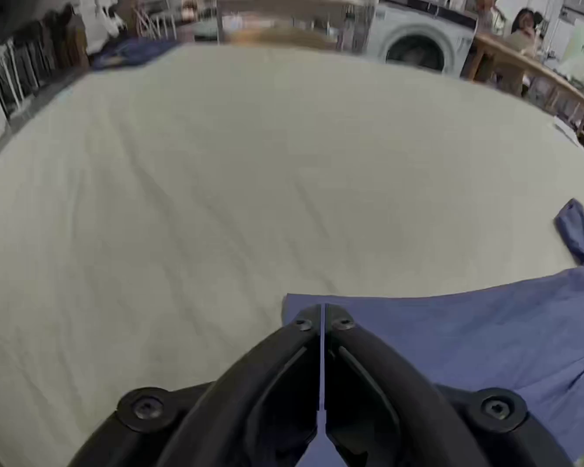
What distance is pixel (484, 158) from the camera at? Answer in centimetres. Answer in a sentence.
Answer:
From the lens, pixel (484, 158) is about 34.4 cm away.
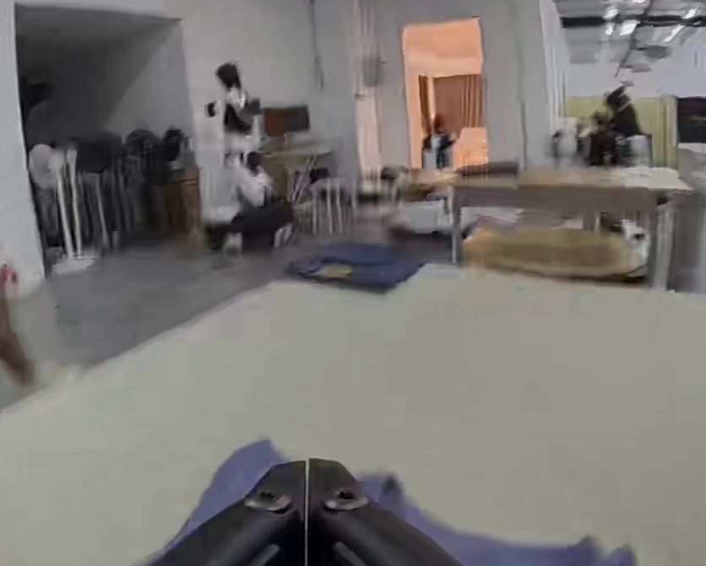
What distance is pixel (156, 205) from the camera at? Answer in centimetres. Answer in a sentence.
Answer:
From the lens, pixel (156, 205) is about 454.3 cm away.
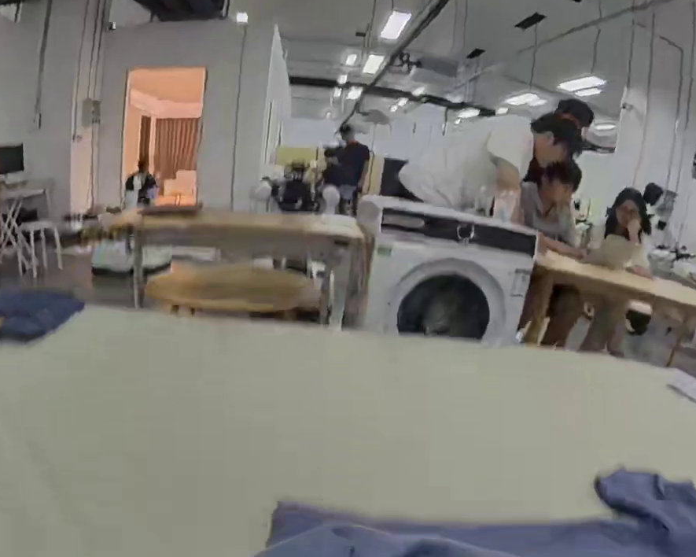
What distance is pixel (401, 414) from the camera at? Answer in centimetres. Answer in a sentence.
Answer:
From the lens, pixel (401, 414) is about 65.9 cm away.
